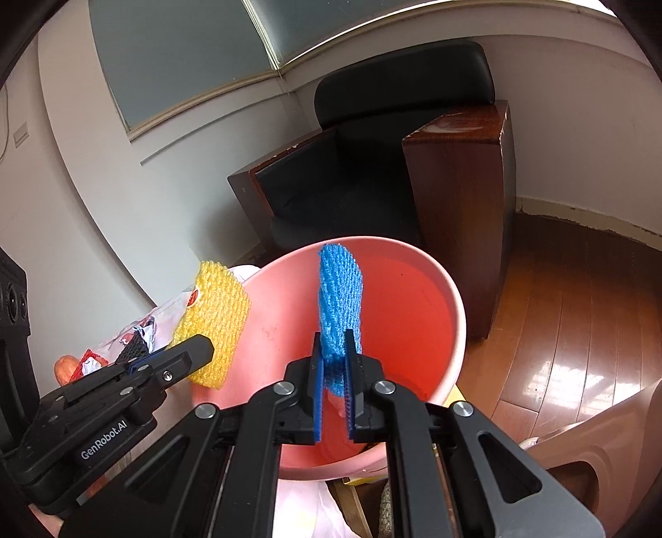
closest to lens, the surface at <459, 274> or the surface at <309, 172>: the surface at <459, 274>
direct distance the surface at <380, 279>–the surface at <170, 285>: 98 cm
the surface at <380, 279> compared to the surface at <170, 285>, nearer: the surface at <380, 279>
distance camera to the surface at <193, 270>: 97 cm
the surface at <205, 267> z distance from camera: 16 cm
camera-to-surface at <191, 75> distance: 85 cm
